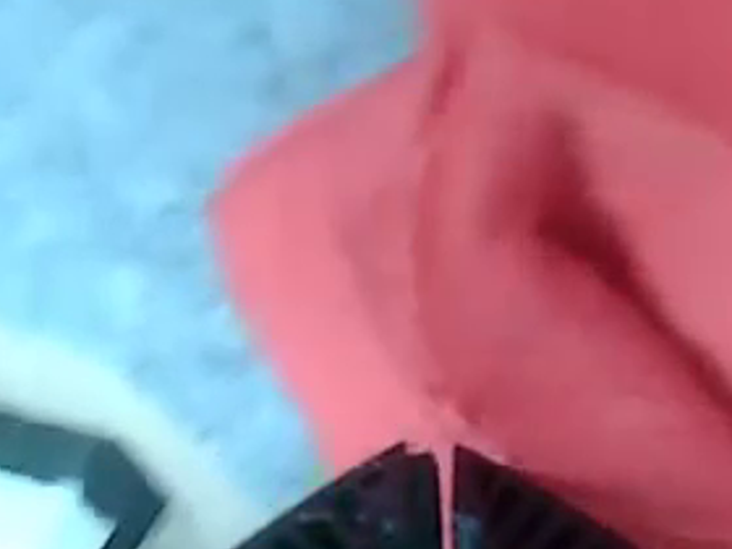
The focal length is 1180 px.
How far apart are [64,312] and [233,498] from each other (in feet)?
0.11

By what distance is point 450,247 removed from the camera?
117 mm

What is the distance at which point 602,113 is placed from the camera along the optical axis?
0.343 feet

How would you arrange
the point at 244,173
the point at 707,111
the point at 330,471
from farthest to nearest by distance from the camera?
the point at 330,471
the point at 244,173
the point at 707,111

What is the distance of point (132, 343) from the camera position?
0.14m

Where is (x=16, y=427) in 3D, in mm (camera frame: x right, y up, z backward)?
(-46, -21, -165)

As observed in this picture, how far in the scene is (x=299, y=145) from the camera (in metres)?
0.12

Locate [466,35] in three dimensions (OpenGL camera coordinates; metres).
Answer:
(0.009, 0.021, -0.105)

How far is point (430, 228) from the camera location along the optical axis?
117 mm

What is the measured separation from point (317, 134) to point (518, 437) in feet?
0.13

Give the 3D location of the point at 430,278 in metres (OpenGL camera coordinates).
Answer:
(0.006, 0.000, -0.120)

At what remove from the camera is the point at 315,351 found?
0.439 ft

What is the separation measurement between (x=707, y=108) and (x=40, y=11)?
0.06 meters

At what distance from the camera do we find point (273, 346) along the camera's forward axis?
0.14 metres

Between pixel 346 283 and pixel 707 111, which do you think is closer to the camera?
pixel 707 111

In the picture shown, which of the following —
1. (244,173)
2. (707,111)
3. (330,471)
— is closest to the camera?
(707,111)

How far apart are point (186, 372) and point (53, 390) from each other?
0.02 meters

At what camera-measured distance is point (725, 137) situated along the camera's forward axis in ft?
0.33

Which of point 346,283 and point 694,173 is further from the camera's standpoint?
point 346,283

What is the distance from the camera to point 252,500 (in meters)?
0.15

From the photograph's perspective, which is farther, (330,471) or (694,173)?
(330,471)
